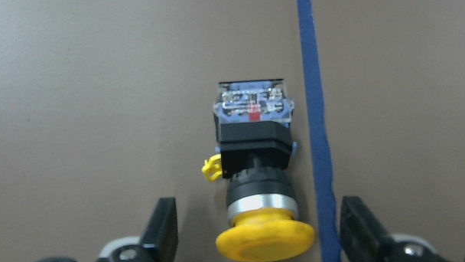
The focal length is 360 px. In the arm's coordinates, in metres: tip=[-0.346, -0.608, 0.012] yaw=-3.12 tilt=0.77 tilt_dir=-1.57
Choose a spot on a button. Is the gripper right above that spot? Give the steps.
Button: at (256, 145)
Where the gripper would land: (259, 213)
Error right in the image: about -0.002 m
Error up in the image: about 0.022 m
Image right, in the arm's axes = (cos(yaw), sin(yaw)) = (cos(-3.12), sin(-3.12)) = (-1.000, -0.022)
Image up, in the arm's axes = (-sin(yaw), cos(yaw)) = (0.022, -1.000)
Move = error right * image right + error up * image up = -0.002 * (-1.000, -0.022) + 0.022 * (0.022, -1.000) = (0.002, -0.022) m
Target = tip + move = (-0.346, -0.608) + (0.002, -0.022) = (-0.344, -0.630) m
Distance to move = sqrt(0.002^2 + (-0.022)^2) = 0.022 m
Lined up (within 0.02 m)? 0.022 >= 0.02, so no
